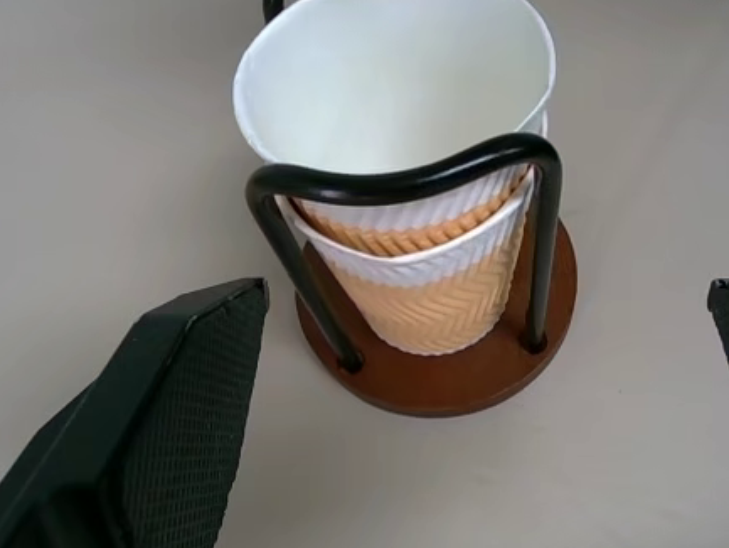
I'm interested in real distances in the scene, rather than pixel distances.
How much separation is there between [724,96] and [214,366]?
25.3cm

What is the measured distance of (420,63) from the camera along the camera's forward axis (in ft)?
0.61

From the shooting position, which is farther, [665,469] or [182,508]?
[665,469]

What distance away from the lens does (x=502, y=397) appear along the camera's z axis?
215 mm

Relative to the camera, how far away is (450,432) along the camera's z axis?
0.731 feet

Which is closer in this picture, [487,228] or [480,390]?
[487,228]

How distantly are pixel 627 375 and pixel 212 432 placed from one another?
173 millimetres

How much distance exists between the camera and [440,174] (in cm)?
12.3

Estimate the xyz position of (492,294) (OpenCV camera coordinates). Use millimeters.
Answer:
(37, 6, 189)

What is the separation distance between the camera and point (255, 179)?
0.14 meters

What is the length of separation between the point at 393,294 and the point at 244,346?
79mm

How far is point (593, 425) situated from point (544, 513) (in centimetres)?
3.2

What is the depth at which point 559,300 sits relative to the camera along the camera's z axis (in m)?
0.23

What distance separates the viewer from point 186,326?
78mm

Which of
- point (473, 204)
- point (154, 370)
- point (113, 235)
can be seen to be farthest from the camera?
point (113, 235)

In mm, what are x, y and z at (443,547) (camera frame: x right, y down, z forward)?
(25, 85, 208)

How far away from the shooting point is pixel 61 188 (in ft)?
0.98

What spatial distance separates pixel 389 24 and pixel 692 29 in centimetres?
17.0

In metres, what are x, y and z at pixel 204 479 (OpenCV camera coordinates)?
(-0.018, 0.024, 0.079)

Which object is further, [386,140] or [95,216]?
[95,216]

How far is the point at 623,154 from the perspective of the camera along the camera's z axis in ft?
0.83

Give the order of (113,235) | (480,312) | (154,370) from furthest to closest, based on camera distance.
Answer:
(113,235) → (480,312) → (154,370)

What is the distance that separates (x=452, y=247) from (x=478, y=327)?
6.8 cm
